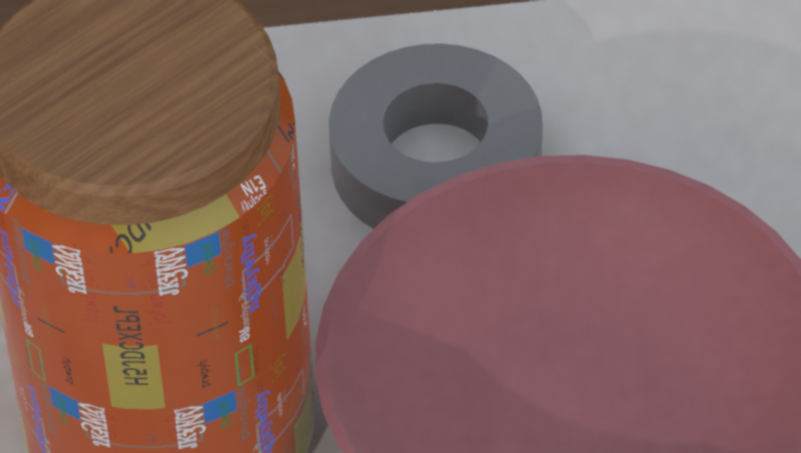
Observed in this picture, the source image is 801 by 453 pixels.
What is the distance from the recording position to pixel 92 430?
0.889 metres

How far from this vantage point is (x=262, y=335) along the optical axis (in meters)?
0.874

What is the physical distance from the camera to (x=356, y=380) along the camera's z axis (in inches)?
36.92

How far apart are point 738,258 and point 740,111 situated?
82 millimetres

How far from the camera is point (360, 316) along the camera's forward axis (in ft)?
3.108

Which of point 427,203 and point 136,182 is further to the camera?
point 427,203

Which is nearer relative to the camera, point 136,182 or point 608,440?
point 136,182

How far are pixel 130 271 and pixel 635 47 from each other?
0.266m

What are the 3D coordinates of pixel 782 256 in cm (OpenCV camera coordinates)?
(11.0, 0.9, 94.5)

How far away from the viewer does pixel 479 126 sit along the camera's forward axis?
1.016 metres

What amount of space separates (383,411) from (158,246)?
0.136m

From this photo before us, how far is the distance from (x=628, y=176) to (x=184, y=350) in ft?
0.561

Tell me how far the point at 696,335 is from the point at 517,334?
0.053m

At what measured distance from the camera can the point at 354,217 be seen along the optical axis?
39.48 inches

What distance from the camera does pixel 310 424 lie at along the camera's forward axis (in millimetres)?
937

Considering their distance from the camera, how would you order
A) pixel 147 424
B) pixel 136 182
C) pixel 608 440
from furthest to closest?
pixel 608 440, pixel 147 424, pixel 136 182

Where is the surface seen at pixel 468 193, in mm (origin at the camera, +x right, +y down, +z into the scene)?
(20, -10, 967)

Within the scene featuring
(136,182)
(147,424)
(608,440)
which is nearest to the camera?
(136,182)

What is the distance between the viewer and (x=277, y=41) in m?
1.050

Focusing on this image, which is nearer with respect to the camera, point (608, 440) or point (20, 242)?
point (20, 242)

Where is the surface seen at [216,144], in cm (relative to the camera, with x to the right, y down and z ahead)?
(-4.6, -2.0, 82.0)

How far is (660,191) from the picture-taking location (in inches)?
38.05

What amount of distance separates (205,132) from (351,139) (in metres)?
0.178
